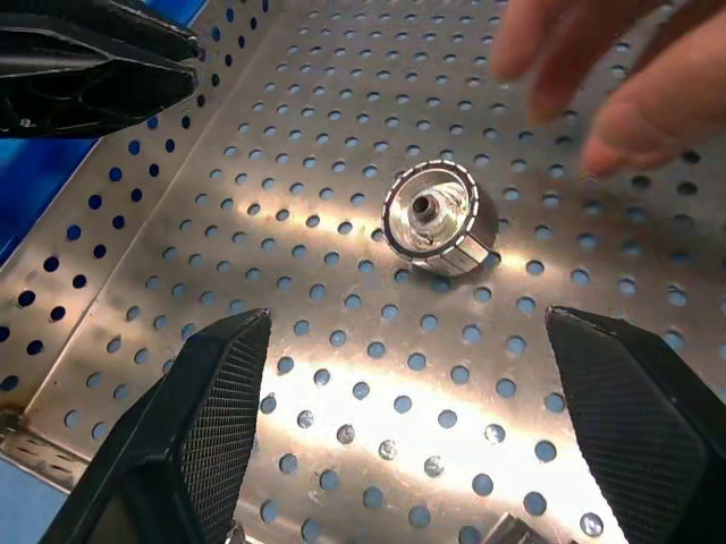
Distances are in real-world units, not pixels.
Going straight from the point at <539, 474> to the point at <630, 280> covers eighty-seven millimetres.
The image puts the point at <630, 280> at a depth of one hundred eighty-three millimetres.
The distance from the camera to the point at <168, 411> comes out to sixty-four millimetres.
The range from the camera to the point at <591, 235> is one hundred ninety-five millimetres.
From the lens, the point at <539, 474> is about one hundred sixty-two millimetres away.
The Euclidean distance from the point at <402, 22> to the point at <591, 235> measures one hundred ninety-one millimetres.
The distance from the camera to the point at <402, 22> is two hundred ninety millimetres.
